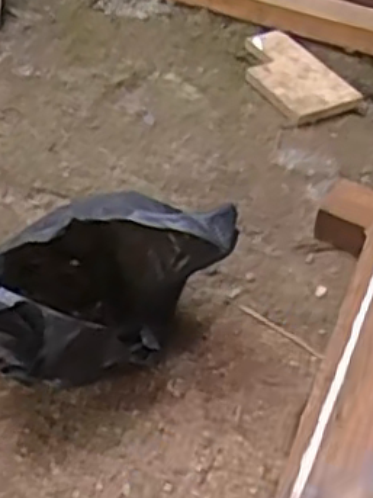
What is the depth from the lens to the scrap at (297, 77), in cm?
103.8
